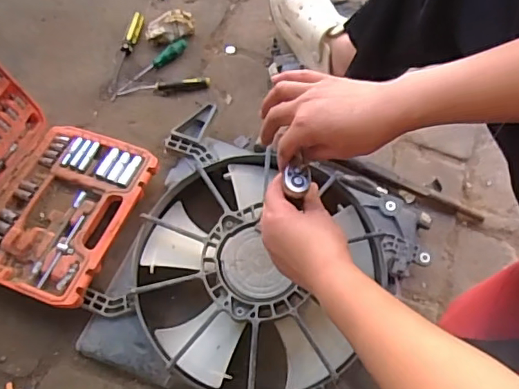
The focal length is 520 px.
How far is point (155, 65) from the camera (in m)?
0.880
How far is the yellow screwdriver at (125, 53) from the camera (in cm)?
90.1
